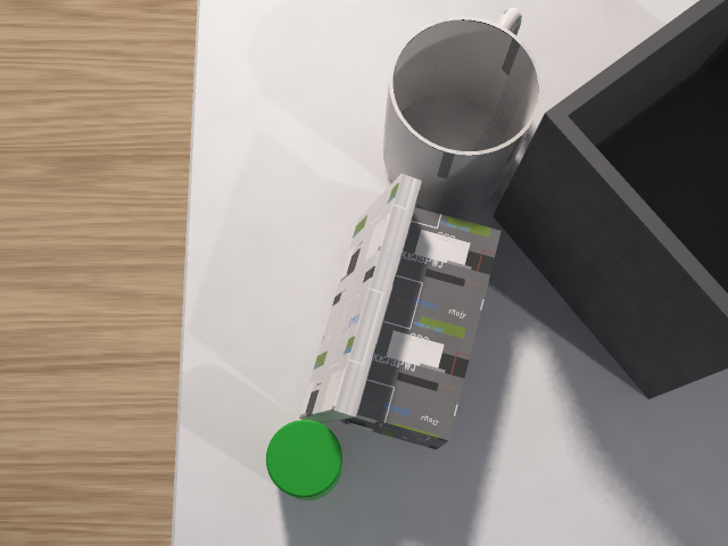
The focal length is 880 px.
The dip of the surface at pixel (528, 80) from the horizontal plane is 90 degrees.
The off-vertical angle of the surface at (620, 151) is 90 degrees.
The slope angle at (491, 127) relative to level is 1 degree.
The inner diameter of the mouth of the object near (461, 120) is 3.0 inches.
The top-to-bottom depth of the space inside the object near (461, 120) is 3.2 inches.
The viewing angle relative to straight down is 16 degrees.
